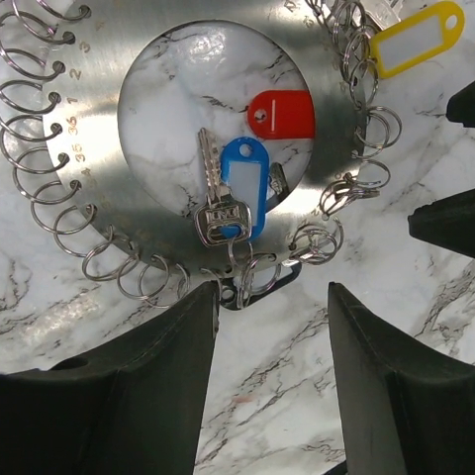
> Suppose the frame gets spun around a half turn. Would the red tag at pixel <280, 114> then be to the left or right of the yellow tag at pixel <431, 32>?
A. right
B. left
A
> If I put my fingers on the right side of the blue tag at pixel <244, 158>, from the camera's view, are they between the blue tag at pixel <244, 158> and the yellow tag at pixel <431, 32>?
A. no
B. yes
B
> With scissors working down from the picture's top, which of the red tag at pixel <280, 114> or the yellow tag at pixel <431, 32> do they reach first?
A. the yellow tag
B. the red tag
A
